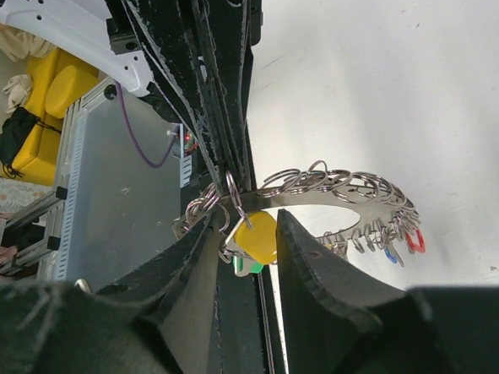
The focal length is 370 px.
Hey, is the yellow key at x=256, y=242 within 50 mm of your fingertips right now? Yes
